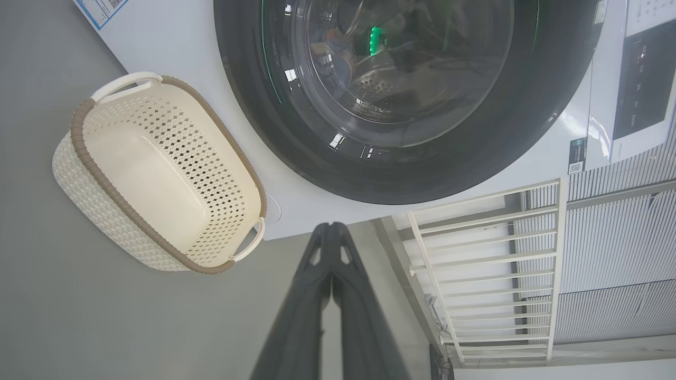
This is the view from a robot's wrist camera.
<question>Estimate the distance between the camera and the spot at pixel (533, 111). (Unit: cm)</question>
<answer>32.9</answer>
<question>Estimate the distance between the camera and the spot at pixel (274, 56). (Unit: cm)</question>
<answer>36.5</answer>
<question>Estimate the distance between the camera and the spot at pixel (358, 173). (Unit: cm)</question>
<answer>44.1</answer>
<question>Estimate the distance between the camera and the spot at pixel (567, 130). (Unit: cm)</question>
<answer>37.4</answer>
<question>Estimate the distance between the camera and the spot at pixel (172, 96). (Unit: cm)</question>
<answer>41.2</answer>
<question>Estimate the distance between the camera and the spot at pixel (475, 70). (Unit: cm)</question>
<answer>35.0</answer>
